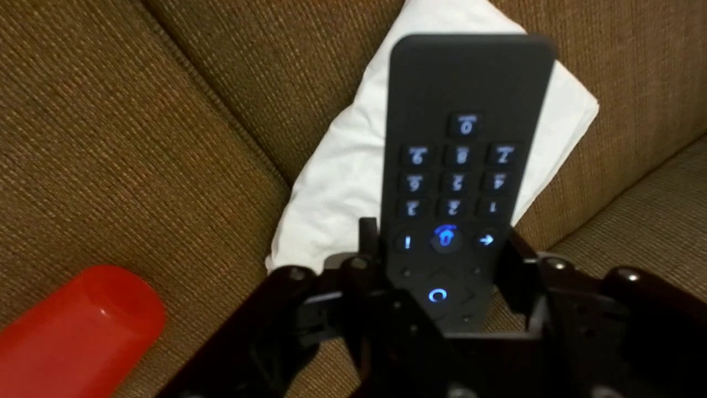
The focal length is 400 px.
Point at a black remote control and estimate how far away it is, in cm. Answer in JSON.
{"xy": [467, 84], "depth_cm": 11.1}
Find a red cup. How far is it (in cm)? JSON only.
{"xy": [74, 344], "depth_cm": 23.3}
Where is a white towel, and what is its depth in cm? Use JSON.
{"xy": [334, 198], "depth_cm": 28.3}
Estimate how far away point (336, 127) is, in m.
0.27
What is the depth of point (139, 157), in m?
0.24
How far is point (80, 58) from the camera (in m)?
0.22
